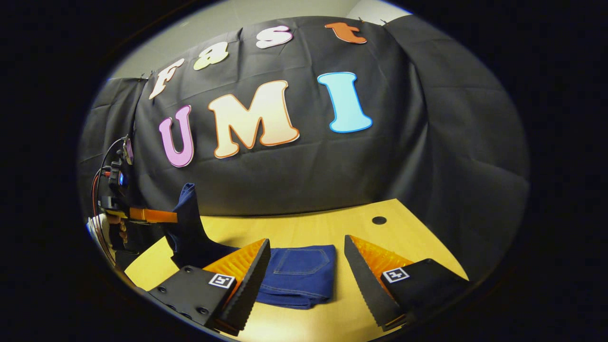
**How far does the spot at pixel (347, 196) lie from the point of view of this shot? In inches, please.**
24.6 in.

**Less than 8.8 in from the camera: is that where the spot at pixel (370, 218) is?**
No.

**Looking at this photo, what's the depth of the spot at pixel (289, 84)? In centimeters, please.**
52.2 cm.

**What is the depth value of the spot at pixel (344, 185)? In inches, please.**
23.9 in.

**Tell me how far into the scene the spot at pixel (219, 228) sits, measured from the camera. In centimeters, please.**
59.3 cm.

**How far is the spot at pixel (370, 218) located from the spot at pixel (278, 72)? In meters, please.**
0.783 m.

